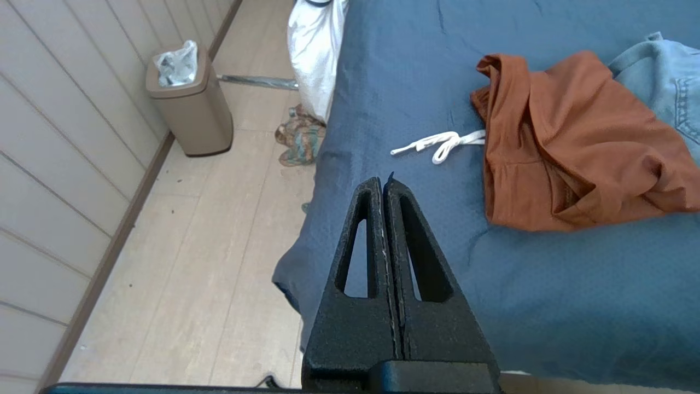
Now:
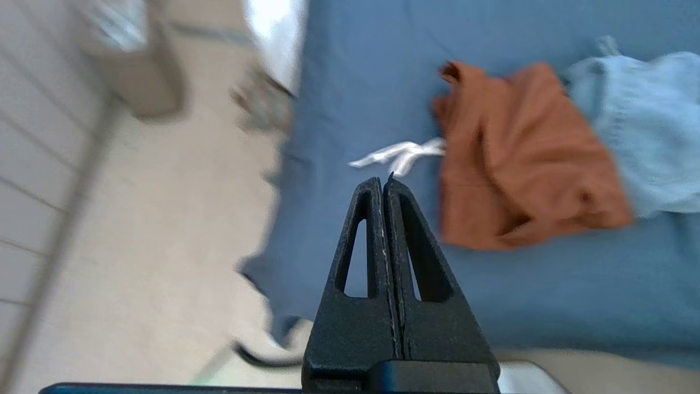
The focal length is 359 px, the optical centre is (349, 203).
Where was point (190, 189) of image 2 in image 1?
[230, 219]
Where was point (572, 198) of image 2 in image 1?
[641, 169]
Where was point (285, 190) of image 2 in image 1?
[320, 183]
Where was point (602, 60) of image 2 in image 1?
[656, 42]
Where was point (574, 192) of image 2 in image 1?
[642, 163]
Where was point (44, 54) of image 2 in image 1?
[114, 94]
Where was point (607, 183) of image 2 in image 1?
[679, 161]
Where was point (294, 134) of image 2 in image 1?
[331, 134]
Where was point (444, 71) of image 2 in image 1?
[482, 64]
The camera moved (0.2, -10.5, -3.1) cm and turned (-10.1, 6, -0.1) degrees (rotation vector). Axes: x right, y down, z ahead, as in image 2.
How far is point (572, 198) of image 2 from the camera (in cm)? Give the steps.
In image 1: (641, 169)
Lens distortion: small
With the camera's turn undone = (641, 169) rotated by (10.1, -6, 0.1) degrees = (591, 109)
Shift in y = 109 - 198 = -89 px
Pixels from centre = 109 - 203 = -94 px
Depth = (focal length * move down - pixels from centre * move ahead) / shift = (359 * (-10.5) - (-94) * (-3.1)) / (-89) = (-3769.5 - 291.4) / (-89) = -4060.9 / (-89) = 45.6 cm
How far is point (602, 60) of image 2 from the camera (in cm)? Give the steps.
In image 1: (656, 42)
Lens distortion: small
With the camera's turn undone = (656, 42) rotated by (10.1, -6, 0.1) degrees = (622, -23)
Shift in y = -23 - 60 = -83 px
Pixels from centre = -23 - 203 = -226 px
Depth = (focal length * move down - pixels from centre * move ahead) / shift = (359 * (-10.5) - (-226) * (-3.1)) / (-83) = (-3769.5 - 700.6) / (-83) = -4470.1 / (-83) = 53.9 cm
